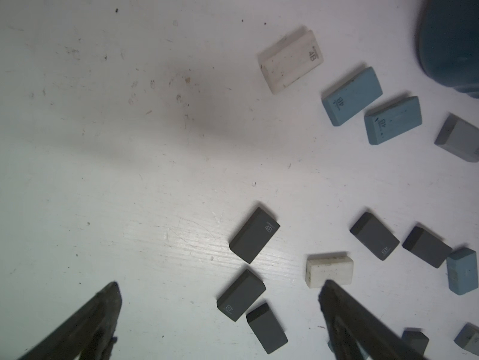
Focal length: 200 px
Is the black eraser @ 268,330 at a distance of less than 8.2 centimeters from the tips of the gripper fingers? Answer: No
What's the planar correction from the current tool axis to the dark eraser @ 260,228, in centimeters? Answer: right: 3.4 / down: 3.1
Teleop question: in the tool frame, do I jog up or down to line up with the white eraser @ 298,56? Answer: up
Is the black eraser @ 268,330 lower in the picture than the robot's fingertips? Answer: Yes
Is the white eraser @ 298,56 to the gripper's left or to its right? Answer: right
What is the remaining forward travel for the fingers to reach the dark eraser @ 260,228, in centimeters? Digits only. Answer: 7.9
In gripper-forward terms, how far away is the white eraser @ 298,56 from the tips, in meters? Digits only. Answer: 0.118
